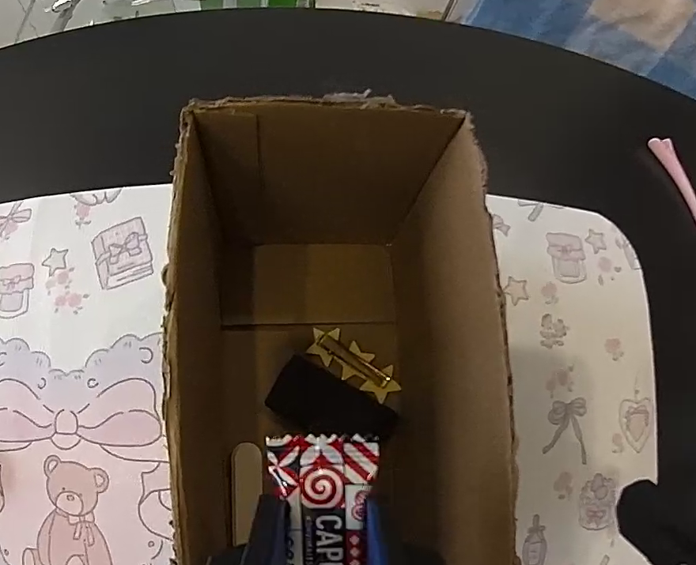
Query: Verify: the point at (604, 78) has smaller depth from the camera than the point at (618, 261). (yes/no)
Result: no
Query: Is the point at (338, 4) less than 200 cm from the camera? (yes/no)
Result: yes
Query: Report the depth value at the point at (312, 50). Give it in cm.
Result: about 34.7 cm
